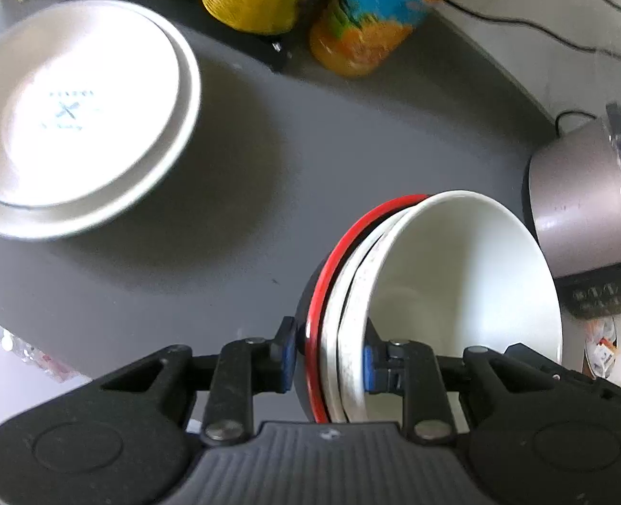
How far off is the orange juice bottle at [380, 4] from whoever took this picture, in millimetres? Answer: 234
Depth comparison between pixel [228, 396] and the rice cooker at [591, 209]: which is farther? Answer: rice cooker at [591, 209]
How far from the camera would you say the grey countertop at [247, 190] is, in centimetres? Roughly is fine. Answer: 27
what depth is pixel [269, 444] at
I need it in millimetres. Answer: 57
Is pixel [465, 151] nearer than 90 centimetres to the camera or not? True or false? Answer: True.
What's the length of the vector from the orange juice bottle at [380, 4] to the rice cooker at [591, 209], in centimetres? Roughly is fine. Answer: 30
